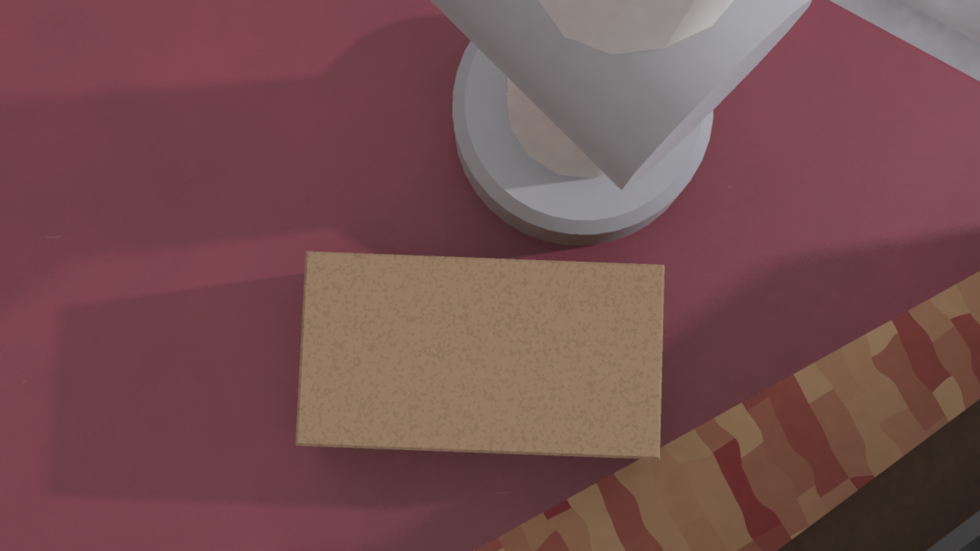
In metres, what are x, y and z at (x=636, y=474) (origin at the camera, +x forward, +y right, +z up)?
(0.476, 0.049, -0.067)

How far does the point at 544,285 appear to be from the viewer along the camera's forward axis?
43.2cm

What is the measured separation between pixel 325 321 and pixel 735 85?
145mm

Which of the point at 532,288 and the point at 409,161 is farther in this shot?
the point at 409,161

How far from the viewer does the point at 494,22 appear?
330 mm

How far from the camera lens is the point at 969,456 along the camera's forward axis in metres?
0.41

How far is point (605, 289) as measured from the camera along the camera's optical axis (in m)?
0.43

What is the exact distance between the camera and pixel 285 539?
474mm

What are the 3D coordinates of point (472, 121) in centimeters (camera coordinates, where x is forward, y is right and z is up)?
(45.4, -0.5, 4.9)

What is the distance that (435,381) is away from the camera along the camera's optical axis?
42.9cm

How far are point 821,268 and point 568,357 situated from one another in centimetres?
10.8

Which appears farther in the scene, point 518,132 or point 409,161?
point 409,161

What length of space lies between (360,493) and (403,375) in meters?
0.07

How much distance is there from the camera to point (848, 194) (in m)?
0.49

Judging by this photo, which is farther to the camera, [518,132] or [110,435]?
[110,435]

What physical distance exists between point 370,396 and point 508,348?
0.145ft

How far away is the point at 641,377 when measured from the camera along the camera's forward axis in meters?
0.43
